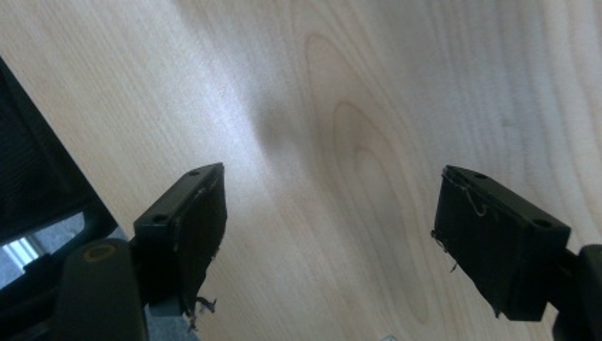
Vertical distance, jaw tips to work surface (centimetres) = 2.9
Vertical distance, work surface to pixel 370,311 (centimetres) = 0.0
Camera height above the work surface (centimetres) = 13.4
